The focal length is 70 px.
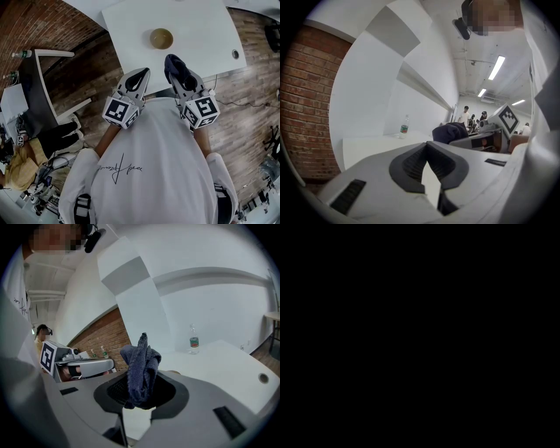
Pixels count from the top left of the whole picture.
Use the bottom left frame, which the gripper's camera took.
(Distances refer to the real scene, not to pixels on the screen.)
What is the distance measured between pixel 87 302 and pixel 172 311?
138.1cm

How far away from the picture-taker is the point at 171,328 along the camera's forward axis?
0.737m

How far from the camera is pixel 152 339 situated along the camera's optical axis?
2.119ft

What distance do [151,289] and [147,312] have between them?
22.2cm

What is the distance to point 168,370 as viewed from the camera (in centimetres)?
38.6

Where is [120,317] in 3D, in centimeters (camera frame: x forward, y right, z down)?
(93.7, -30.1, -28.1)

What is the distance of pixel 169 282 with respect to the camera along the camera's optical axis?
628mm

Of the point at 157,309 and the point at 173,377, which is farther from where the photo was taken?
the point at 157,309

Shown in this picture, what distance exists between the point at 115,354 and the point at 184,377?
4.044 ft

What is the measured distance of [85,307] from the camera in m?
0.955

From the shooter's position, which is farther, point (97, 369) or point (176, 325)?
point (176, 325)

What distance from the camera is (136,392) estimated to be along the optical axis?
0.210 ft

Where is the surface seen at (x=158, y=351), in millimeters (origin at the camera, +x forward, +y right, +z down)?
(648, 174, 149)

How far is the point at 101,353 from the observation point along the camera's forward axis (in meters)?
1.251

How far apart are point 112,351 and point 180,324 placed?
1.158 meters

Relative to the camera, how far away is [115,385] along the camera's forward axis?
6.0 centimetres

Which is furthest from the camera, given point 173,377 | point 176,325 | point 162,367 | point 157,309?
point 176,325

